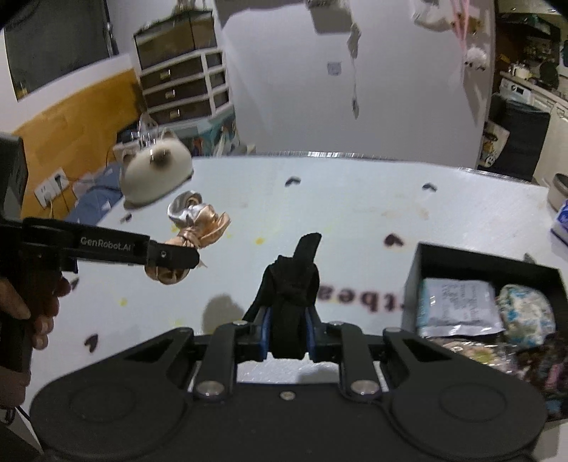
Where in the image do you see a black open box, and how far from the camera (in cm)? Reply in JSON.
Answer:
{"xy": [458, 259], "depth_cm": 23.8}

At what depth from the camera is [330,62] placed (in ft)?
2.829

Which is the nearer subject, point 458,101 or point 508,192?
point 508,192

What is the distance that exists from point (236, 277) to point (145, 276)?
0.496ft

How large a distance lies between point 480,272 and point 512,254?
0.141m

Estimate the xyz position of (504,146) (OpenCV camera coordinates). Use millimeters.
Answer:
(1003, -466, 862)

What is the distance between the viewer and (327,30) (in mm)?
763

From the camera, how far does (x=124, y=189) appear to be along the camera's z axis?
1.574 ft

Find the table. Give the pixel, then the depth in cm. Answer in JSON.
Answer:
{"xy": [355, 198], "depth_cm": 42.5}

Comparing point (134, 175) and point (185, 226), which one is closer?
point (185, 226)

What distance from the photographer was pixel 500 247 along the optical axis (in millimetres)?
308

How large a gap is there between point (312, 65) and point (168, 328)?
1.059 meters

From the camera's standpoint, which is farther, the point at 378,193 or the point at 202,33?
the point at 202,33

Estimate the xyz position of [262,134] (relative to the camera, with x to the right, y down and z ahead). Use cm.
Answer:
(-13.1, -53.3, 117.4)

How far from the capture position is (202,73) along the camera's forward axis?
806 mm

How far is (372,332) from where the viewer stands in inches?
10.15

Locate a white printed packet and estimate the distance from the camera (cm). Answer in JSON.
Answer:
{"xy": [458, 309], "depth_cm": 22.1}

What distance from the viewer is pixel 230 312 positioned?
29.7 cm

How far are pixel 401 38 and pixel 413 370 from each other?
1.114 metres

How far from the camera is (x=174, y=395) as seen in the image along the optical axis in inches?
1.95
